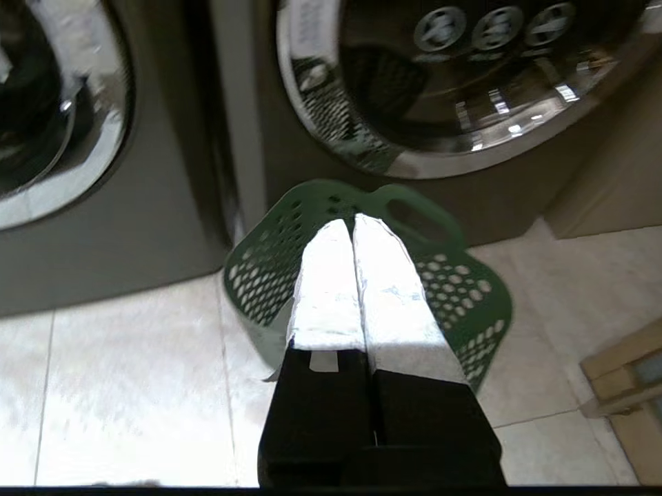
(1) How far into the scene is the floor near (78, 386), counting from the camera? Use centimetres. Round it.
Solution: Looks like 84 cm.
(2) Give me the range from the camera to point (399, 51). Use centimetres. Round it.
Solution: About 57 cm from the camera.
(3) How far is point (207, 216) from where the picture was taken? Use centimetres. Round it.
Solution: About 81 cm from the camera.
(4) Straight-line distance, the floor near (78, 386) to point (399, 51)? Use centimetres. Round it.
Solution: Straight line: 81 cm.
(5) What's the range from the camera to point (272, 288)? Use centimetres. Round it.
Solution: The depth is 83 cm.
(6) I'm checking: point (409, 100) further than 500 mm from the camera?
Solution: Yep
